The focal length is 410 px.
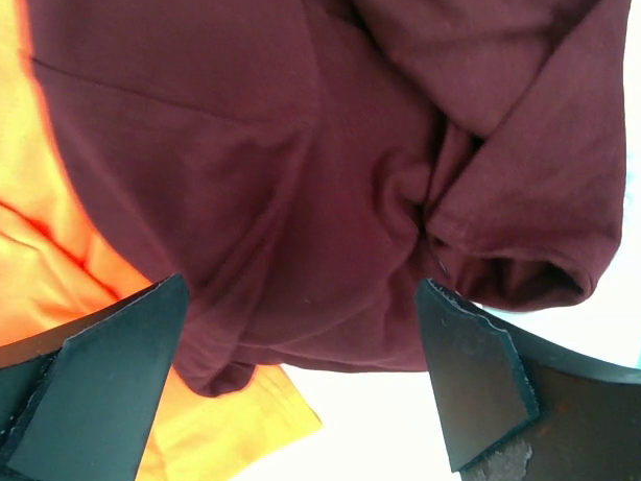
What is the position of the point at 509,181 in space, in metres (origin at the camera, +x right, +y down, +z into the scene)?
(0.092, -0.029, 0.199)

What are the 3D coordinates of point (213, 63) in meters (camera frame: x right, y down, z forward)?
(-0.040, -0.066, 0.150)

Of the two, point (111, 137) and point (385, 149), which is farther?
point (385, 149)

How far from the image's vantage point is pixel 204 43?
0.484ft

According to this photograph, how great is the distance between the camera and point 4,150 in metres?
0.224

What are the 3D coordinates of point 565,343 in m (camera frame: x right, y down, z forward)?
(0.191, 0.081, 0.316)

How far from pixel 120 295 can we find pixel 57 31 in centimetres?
15.6

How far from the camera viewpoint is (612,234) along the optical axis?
0.662 feet

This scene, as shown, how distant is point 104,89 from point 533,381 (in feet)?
0.506

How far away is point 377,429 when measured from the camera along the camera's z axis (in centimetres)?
33.5

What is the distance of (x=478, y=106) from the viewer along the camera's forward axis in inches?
7.54

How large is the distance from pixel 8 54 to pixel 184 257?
0.149 metres

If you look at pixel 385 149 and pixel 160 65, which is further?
pixel 385 149

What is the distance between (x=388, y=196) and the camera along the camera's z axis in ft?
0.700

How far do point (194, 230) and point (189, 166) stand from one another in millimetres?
27

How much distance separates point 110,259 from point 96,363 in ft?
0.558

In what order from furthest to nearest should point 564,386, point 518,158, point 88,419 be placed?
1. point 518,158
2. point 88,419
3. point 564,386

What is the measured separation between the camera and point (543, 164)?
19.7 centimetres

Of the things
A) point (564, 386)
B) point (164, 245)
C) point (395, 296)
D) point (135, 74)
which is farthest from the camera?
point (395, 296)

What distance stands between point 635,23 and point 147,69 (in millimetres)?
252

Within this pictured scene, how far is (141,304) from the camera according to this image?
4.49 inches

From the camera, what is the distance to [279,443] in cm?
33.0
